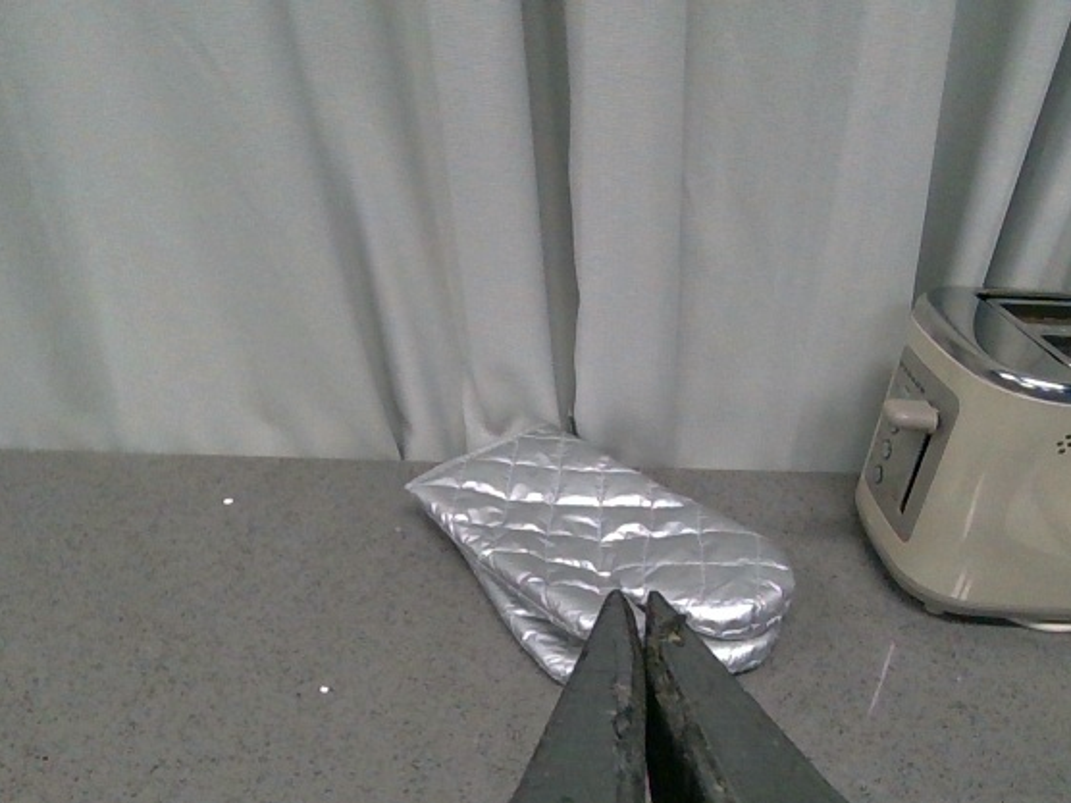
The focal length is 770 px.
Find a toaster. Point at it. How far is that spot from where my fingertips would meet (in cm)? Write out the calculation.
Where the fingertips would meet: pixel (627, 613), depth: about 10.2 cm
Toaster: pixel (1010, 495), depth: about 46.1 cm
Forward = object depth - fingertip depth = 46.1 - 10.2 = 35.9 cm
Right of the fingertips: about 26.8 cm
Down from the fingertips: about -0.5 cm
Straight-line distance = sqrt(forward^2 + right^2 + down^2) = sqrt(35.9^2 + 26.8^2 + (-0.5)^2) = 44.8 cm
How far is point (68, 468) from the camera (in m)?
0.65
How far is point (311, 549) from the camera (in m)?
0.57
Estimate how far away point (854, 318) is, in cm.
59.7
